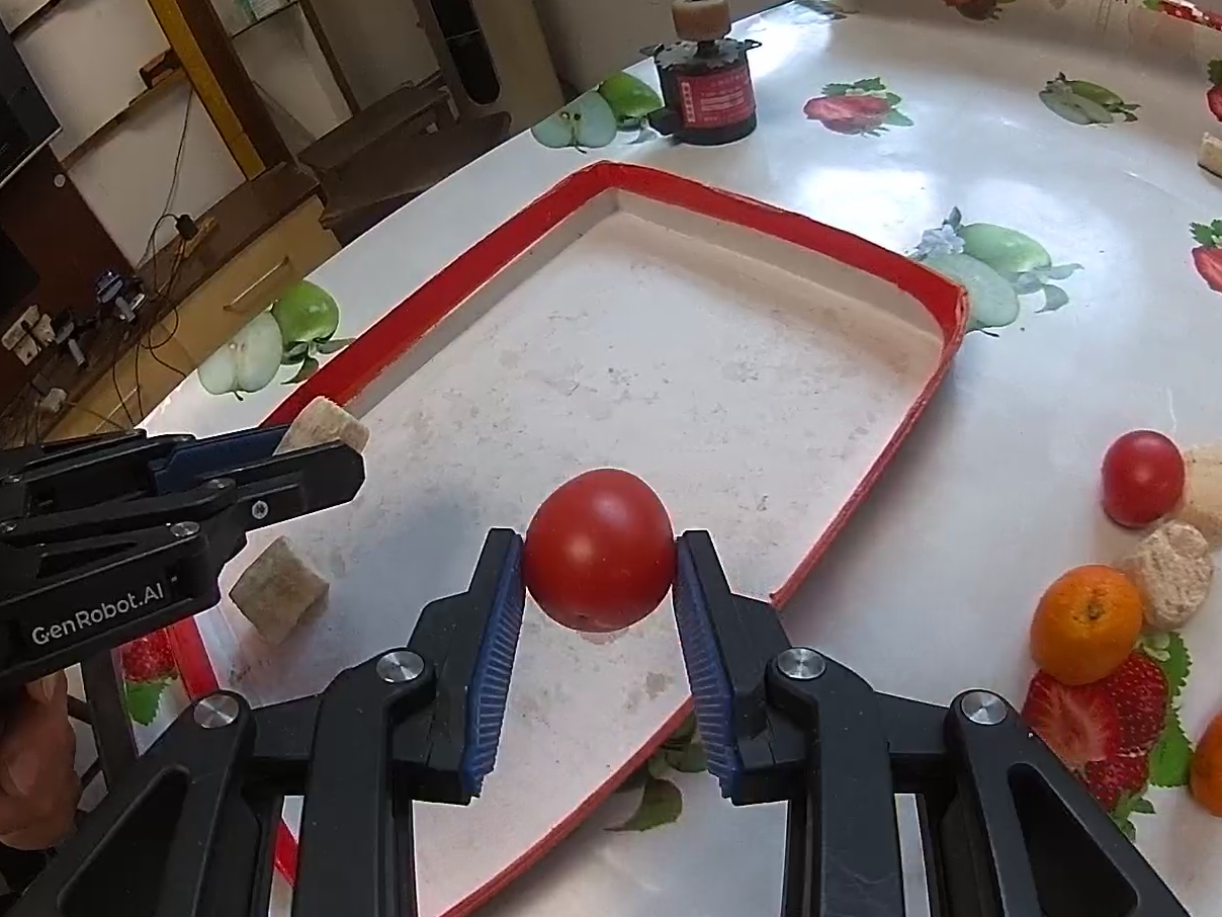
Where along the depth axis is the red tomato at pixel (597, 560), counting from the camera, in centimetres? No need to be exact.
11 cm
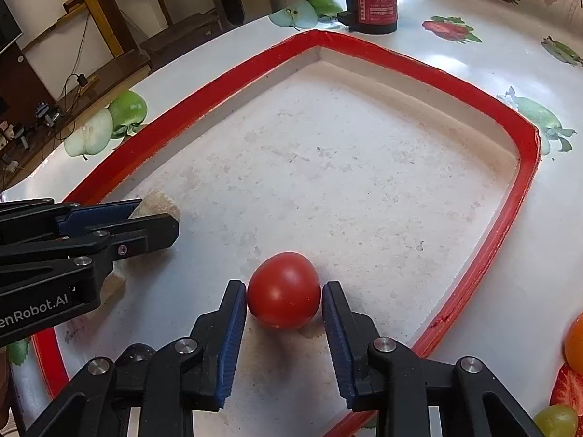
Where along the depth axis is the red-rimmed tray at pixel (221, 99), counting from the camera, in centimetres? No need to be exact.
21 cm
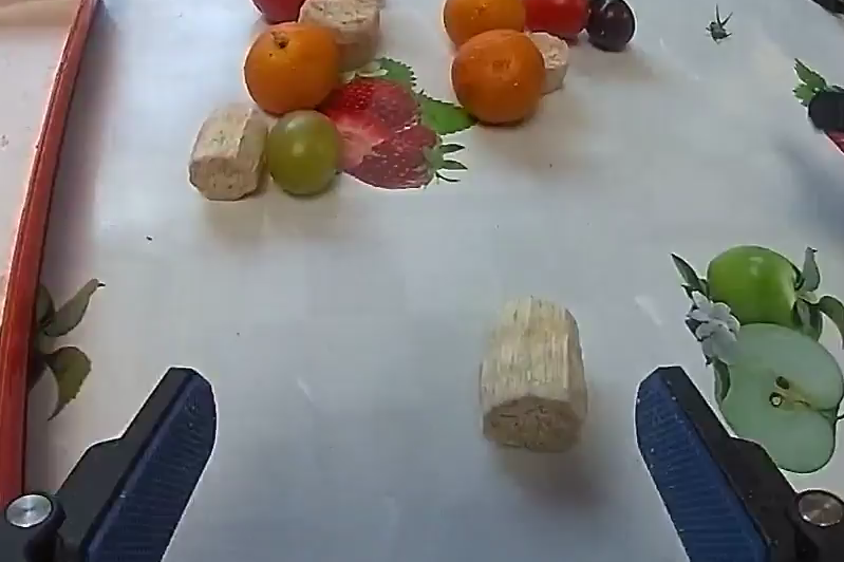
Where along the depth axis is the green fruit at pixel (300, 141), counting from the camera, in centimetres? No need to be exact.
21 cm
